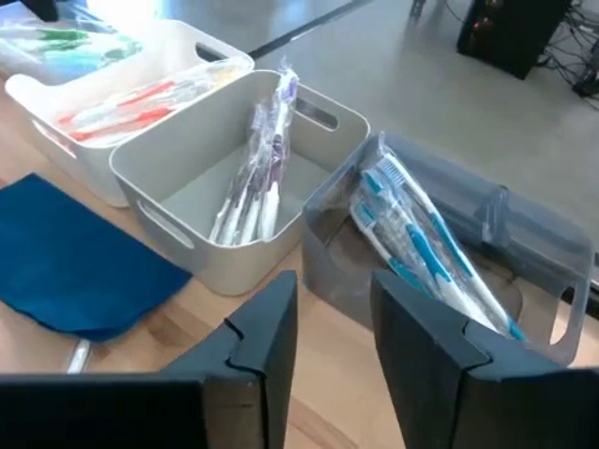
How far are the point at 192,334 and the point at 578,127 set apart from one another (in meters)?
2.486

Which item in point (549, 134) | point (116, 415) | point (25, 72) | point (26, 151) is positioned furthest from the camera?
point (549, 134)

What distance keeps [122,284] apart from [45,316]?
0.184ft

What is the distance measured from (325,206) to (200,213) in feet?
0.398

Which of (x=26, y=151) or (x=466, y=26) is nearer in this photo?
(x=26, y=151)

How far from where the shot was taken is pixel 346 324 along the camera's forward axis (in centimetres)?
32.8

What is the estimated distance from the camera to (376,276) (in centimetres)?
10.1

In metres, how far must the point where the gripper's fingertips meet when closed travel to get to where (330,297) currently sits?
0.226

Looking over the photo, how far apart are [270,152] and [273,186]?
0.034 m

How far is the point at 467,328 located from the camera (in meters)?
0.072

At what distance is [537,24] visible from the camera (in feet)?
7.112

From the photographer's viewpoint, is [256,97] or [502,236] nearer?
[502,236]

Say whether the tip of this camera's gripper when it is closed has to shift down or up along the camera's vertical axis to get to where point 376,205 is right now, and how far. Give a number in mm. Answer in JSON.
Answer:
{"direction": "up", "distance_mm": 35}

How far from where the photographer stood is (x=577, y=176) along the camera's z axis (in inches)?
73.69

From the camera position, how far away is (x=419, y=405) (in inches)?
2.93

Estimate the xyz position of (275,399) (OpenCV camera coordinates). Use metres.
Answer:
(-0.004, 0.031, 0.072)

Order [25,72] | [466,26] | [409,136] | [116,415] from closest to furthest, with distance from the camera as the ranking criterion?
[116,415], [25,72], [409,136], [466,26]

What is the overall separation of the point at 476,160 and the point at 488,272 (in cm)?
166.8

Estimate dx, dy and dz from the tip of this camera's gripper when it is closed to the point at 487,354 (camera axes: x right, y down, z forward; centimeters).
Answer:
(1.7, 0.3, -4.7)

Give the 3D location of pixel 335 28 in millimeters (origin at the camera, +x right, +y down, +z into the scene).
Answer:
(223, -1229, 2515)

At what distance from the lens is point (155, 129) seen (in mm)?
333

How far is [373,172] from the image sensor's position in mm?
356

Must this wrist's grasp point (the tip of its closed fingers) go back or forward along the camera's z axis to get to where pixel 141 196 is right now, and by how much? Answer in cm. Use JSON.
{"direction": "forward", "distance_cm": 18.1}

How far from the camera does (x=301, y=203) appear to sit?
0.397 meters

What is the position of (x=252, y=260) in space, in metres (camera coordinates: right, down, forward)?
(-0.034, 0.026, 0.294)

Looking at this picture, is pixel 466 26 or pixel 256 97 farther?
pixel 466 26

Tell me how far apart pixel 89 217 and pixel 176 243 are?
4.39 inches
